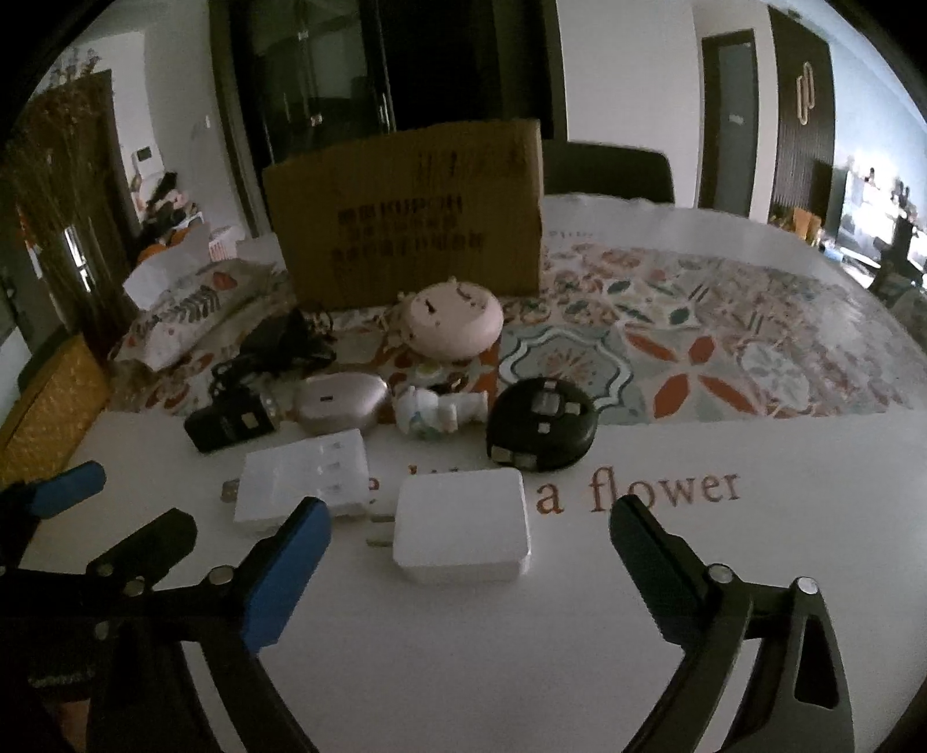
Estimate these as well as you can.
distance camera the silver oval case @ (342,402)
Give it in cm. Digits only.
18.6
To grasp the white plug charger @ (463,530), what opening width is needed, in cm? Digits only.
5.3
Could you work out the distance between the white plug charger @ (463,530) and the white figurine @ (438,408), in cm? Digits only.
6.9
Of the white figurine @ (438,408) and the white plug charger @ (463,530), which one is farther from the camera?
white figurine
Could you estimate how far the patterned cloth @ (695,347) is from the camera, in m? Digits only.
0.232
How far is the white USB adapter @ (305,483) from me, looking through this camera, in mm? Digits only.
161
